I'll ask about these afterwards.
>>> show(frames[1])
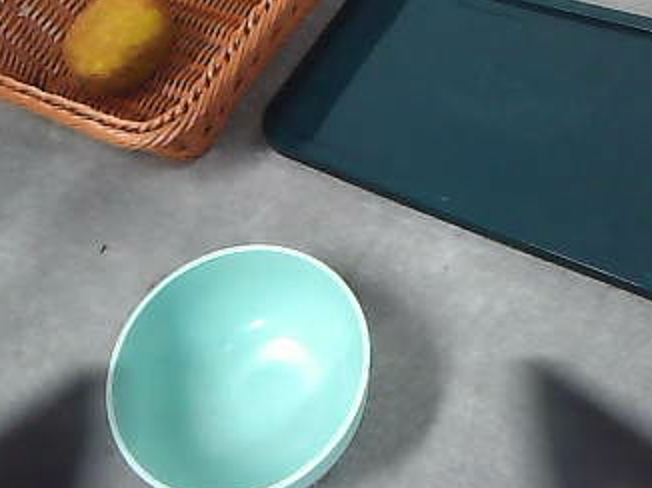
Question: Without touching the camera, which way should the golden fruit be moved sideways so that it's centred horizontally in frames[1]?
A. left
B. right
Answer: B. right

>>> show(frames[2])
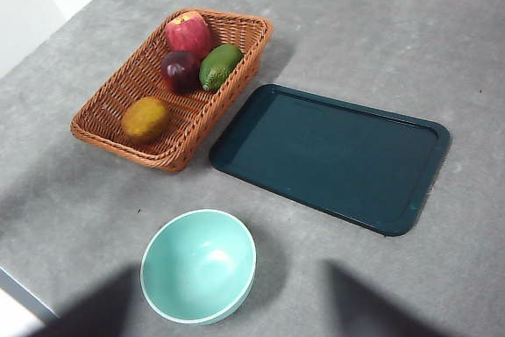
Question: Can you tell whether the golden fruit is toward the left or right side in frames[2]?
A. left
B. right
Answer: A. left

